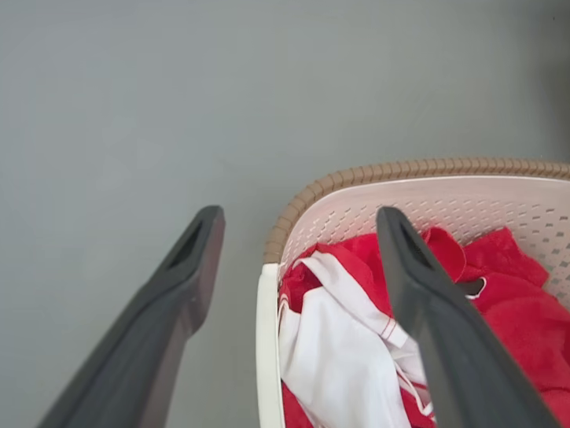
Query: Does the camera see the surface at [26, 156] from a shorter distance than the surface at [309, 230]?
Result: No
Query: which is nearer, the surface at [144, 103] or the surface at [551, 333]
Result: surface at [551, 333]
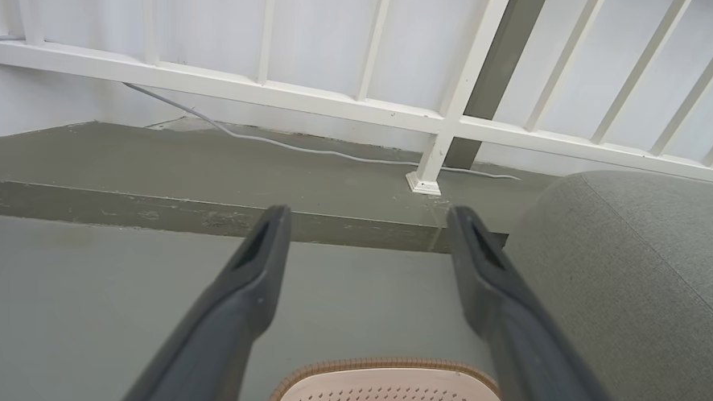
Query: Does the camera see the surface at [87, 219] from a shorter distance than the surface at [402, 250]?
Result: Yes
Query: which is nearer, the surface at [487, 398] or the surface at [49, 20]
Result: surface at [487, 398]
